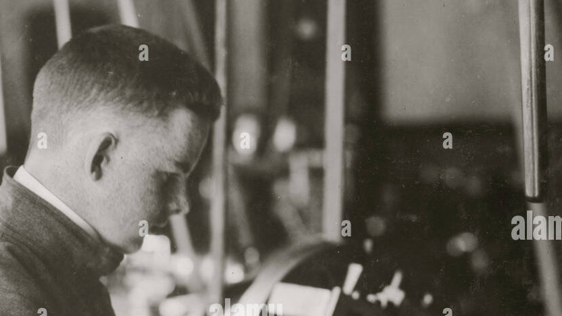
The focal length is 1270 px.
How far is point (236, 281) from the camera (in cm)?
146.7
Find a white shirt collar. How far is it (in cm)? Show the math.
Location: (53, 200)
Endpoints: (16, 170), (100, 239)
Size in the image = sqrt((100 - 16)^2 + (239 - 170)^2) = 109 px
True size: about 11.5 cm
Distance = focal length * true size / size in the image = 1270 * 11.5 / 109 = 134.0 cm
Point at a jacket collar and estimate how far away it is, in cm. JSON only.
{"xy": [48, 229], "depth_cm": 131.3}
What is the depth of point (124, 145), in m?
1.373
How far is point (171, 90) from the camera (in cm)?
138.7
